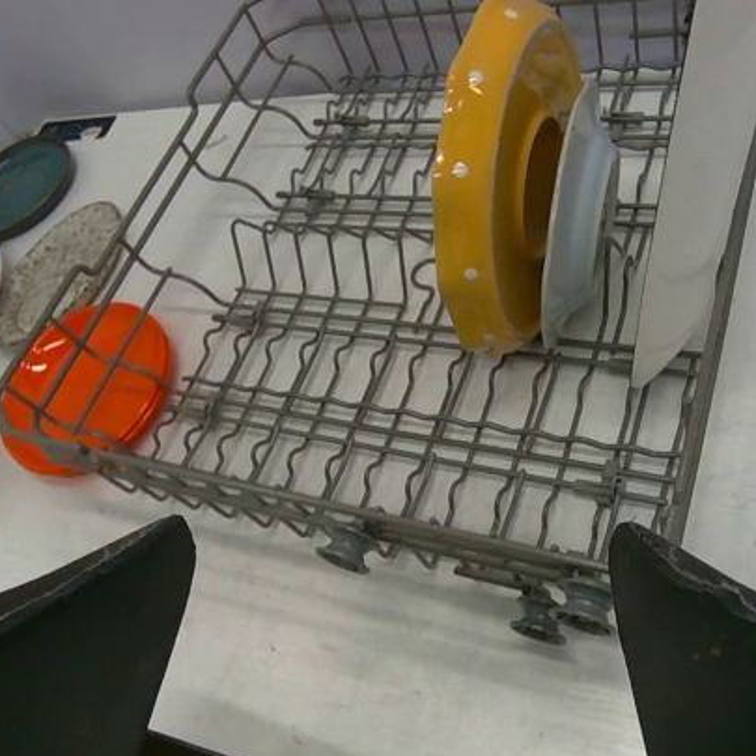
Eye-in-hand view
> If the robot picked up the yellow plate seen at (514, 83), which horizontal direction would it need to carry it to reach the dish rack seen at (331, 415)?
left
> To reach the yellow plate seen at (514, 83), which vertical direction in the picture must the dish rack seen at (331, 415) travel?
up
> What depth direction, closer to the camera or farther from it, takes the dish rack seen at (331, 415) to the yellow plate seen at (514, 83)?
closer
